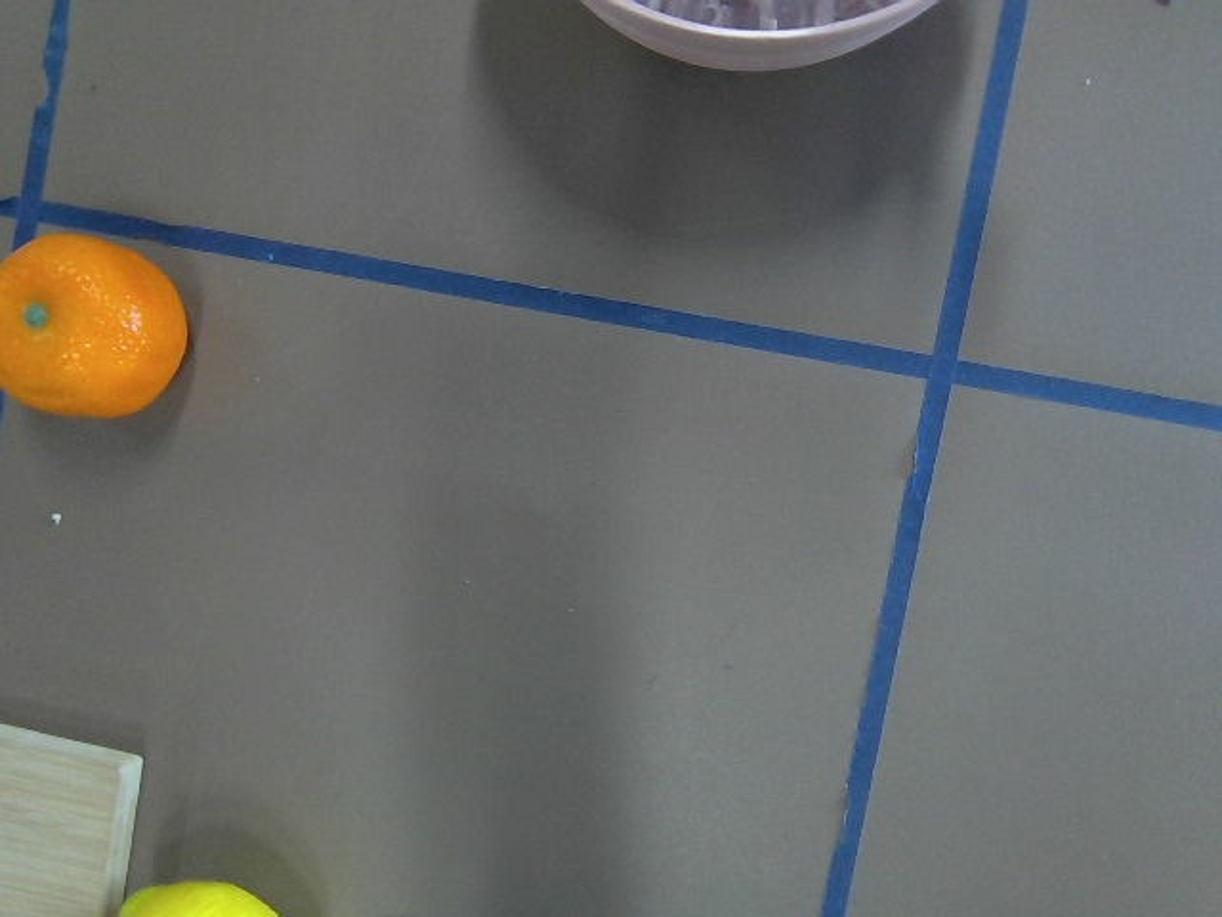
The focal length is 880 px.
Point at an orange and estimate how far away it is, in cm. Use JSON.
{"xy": [90, 314], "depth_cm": 33.6}
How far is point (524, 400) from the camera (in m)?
0.376
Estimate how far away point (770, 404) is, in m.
0.369
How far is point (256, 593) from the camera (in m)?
0.385
